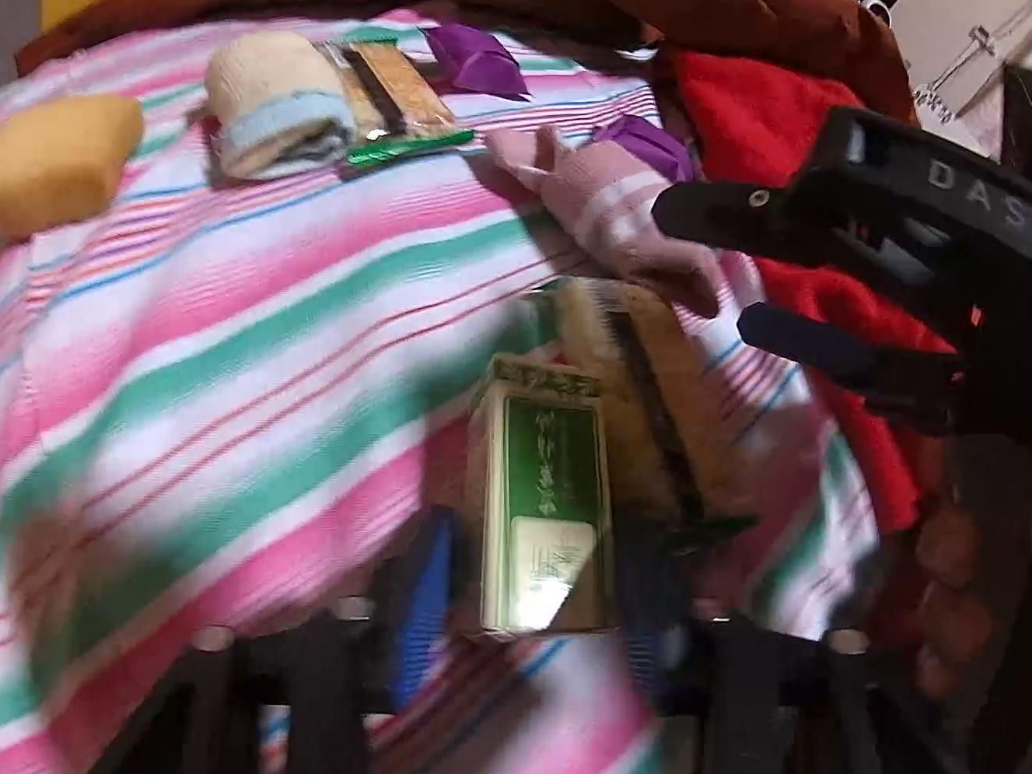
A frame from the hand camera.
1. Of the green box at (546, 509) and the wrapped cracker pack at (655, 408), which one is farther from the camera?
Farther: the wrapped cracker pack
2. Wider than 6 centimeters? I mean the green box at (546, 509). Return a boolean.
False
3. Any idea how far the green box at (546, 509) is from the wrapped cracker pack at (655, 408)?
Best guess: 2.2 inches.
